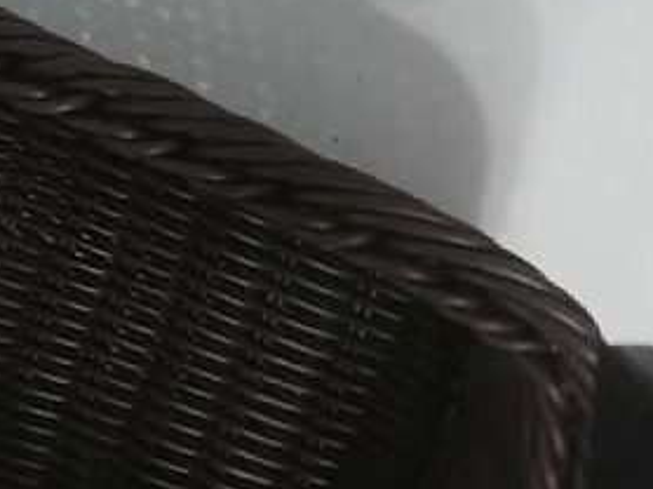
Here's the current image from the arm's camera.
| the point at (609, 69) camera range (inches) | 13 |
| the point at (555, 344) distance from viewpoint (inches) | 9 |
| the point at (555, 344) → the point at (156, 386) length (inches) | 6 |
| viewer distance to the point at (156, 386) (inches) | 14 |
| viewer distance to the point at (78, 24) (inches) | 14 |
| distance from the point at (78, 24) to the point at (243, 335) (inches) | 4 |
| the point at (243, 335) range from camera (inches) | 14 |
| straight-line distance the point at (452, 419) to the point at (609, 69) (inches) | 4 |
